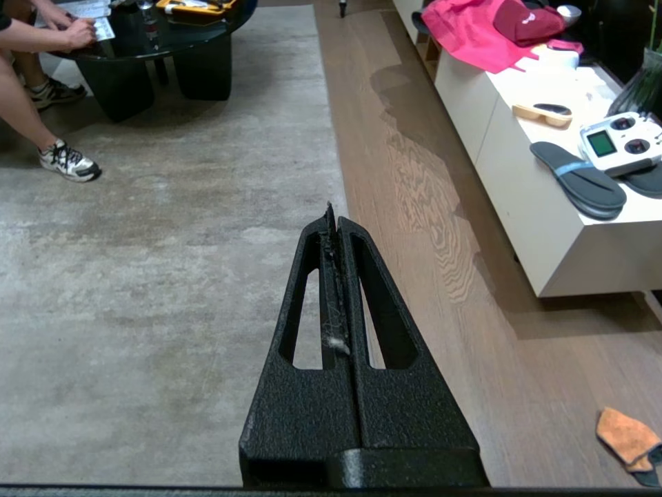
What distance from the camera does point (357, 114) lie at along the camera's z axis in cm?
206.6

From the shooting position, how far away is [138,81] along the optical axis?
1933 millimetres

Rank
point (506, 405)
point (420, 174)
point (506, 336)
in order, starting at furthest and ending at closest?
1. point (420, 174)
2. point (506, 336)
3. point (506, 405)

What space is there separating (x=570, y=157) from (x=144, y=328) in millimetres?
1261

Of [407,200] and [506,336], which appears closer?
[506,336]

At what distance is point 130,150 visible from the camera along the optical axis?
6.073ft

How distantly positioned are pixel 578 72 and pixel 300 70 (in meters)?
1.313

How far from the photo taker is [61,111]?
203.2cm

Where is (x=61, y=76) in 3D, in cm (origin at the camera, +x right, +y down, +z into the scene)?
(-138.5, -88.5, 218.0)

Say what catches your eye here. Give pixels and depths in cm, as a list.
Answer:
- small orange cloth (630,438): 110.2 cm
- wood floor (405,208): 166.4 cm

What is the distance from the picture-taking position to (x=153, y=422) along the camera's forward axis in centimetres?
111.1

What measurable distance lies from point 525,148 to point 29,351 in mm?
1548

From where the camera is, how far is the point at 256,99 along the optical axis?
6.986ft

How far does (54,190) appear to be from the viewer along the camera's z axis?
1670 mm

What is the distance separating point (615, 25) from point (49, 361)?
2020 mm

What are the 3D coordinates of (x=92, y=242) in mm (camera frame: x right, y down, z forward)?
(-845, -20, 1502)

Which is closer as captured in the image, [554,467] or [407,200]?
[554,467]

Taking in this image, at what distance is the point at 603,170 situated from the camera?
3.741 feet
